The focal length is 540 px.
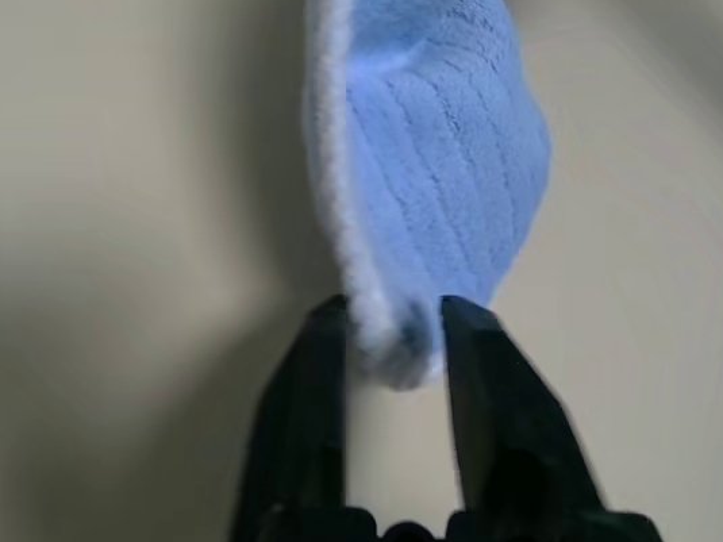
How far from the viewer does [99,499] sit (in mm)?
114

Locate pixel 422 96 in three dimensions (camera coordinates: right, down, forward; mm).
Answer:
(17, -49, 148)

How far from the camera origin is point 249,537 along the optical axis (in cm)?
6.1

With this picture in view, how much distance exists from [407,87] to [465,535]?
118mm

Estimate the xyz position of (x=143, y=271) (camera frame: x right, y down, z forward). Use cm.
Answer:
(-5.7, 0.0, 13.4)

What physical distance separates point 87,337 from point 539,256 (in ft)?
0.506

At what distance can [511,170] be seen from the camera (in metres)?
0.160

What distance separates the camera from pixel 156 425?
4.84 inches

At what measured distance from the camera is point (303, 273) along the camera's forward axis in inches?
5.91

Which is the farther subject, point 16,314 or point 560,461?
point 16,314

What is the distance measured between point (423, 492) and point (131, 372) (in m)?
0.084

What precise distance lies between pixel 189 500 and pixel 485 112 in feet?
0.424

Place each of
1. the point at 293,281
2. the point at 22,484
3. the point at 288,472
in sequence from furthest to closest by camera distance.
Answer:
the point at 293,281 > the point at 22,484 > the point at 288,472

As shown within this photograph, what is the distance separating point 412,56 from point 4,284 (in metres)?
0.122

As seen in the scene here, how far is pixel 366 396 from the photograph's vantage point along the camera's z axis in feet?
0.481

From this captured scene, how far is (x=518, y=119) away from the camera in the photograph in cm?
16.4

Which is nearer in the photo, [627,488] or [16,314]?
[16,314]

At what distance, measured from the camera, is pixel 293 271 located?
150 mm

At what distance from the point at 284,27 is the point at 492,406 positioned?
15.6 cm

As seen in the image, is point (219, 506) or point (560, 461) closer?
point (560, 461)

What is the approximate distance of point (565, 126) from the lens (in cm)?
23.6

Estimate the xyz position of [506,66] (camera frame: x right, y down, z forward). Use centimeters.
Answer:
(4.4, -6.3, 16.3)

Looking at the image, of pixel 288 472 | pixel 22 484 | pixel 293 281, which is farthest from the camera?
pixel 293 281
